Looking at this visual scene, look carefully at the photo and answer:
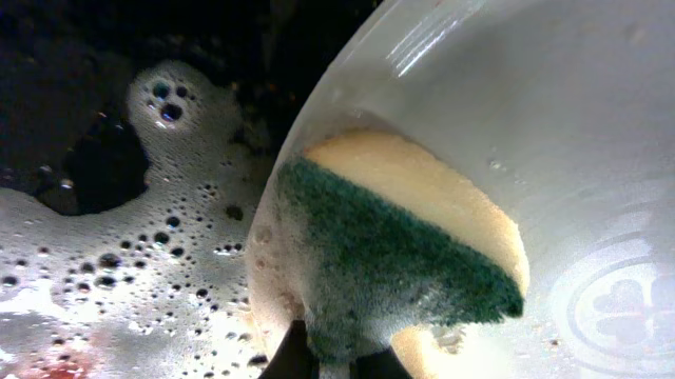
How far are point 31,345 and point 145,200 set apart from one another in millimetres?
44

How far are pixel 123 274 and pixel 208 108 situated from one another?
0.044 meters

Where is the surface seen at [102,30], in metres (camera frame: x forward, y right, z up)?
(0.062, -0.043, 0.029)

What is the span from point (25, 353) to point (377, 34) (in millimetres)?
107

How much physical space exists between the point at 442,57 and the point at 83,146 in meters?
0.076

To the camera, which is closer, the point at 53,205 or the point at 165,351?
the point at 53,205

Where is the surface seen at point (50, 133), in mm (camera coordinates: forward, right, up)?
(65, -55, 11)

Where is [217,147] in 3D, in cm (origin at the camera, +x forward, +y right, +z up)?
(7.7, -2.7, 1.0)

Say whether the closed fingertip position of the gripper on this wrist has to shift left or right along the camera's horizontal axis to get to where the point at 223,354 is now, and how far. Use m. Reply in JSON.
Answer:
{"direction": "left", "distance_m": 0.033}

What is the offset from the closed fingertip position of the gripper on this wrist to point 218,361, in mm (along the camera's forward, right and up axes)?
(5, -34, -17)

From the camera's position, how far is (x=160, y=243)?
8.0 cm

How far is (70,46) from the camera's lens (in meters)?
0.061

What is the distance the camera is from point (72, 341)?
0.269 ft

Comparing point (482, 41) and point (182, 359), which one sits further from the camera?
point (182, 359)

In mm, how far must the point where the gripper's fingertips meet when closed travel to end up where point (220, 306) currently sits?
31

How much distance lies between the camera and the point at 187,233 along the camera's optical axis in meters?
0.082

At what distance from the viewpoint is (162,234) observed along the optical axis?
80 mm

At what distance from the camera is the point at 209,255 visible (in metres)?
0.086

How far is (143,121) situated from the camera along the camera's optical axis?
0.070m

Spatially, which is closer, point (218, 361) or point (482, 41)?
point (482, 41)

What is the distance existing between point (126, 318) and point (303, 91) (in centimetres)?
7.1

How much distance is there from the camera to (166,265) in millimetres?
83

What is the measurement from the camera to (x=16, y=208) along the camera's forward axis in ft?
0.222
